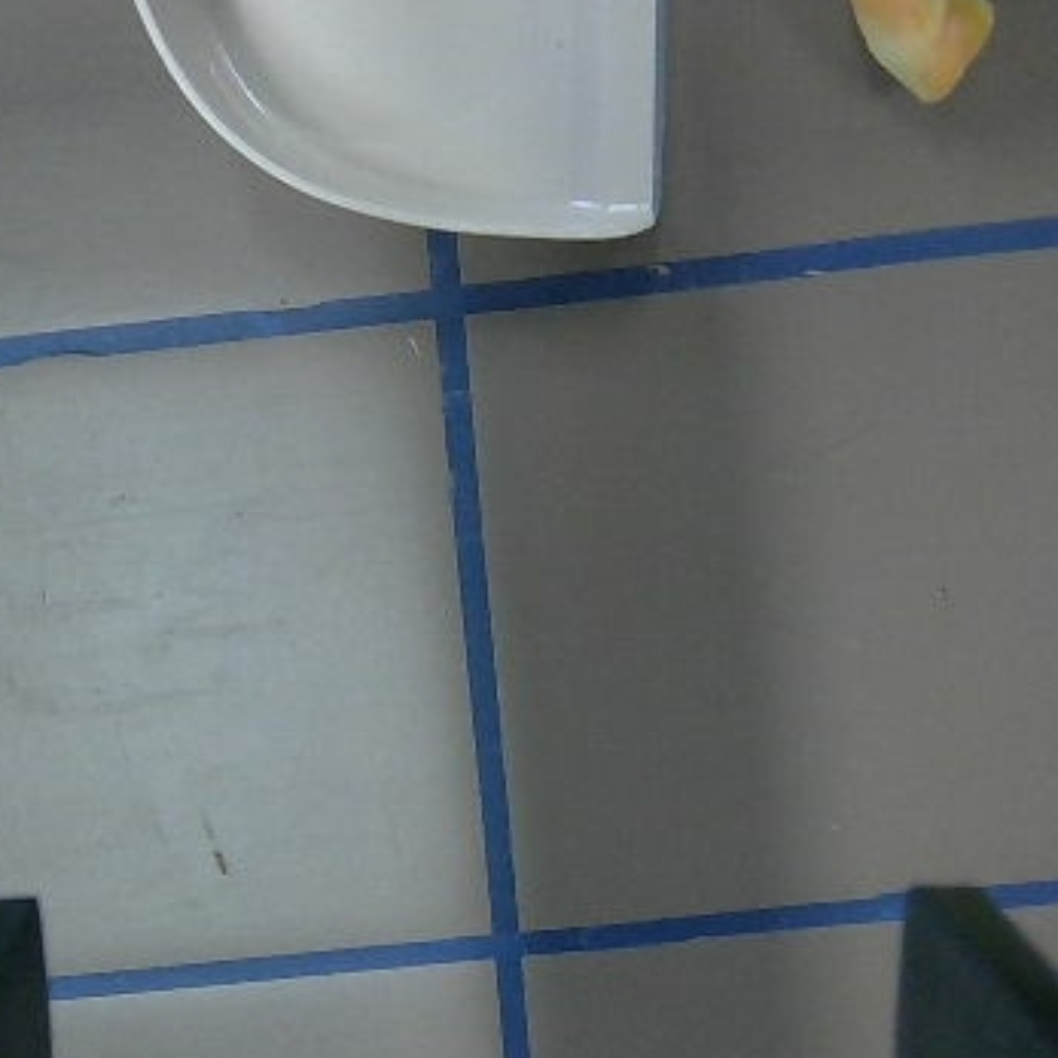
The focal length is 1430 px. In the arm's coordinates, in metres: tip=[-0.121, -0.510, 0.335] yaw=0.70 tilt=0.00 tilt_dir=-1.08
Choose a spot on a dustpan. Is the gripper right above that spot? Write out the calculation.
Dustpan: pixel (410, 13)
Spot straight below the gripper: (426, 466)
Offset right in the image ≈ -0.004 m
Offset up in the image ≈ 0.144 m
Image right, in the arm's axes = (cos(yaw), sin(yaw)) = (cos(0.70), sin(0.70)) = (0.765, 0.644)
Image up, in the arm's axes = (-sin(yaw), cos(yaw)) = (-0.644, 0.765)
Move = offset right × image right + offset up × image up = -0.004 × (0.765, 0.644) + 0.144 × (-0.644, 0.765) = (-0.096, 0.108) m
New position = tip + move = (-0.121, -0.510) + (-0.096, 0.108) = (-0.217, -0.402) m
Distance to move = √((-0.096)² + 0.108²) = 0.144 m
Lined up (within 0.02 m)? 0.144 ≥ 0.02, so no
